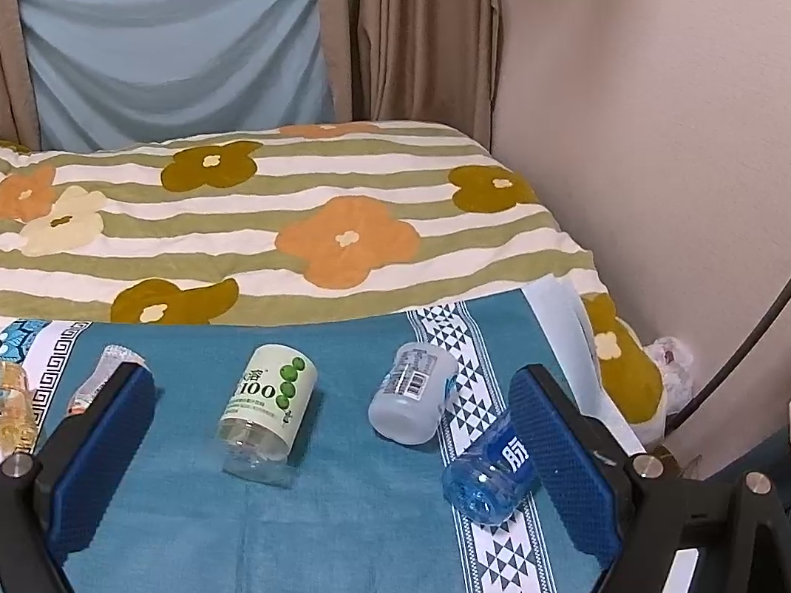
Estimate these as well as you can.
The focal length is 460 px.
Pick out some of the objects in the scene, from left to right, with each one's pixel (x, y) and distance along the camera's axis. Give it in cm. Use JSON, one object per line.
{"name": "clear plastic bottle", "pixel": [259, 426], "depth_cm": 32.7}
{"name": "clear plastic bottle", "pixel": [407, 407], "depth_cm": 33.6}
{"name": "blue plastic bottle", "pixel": [486, 483], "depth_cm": 27.2}

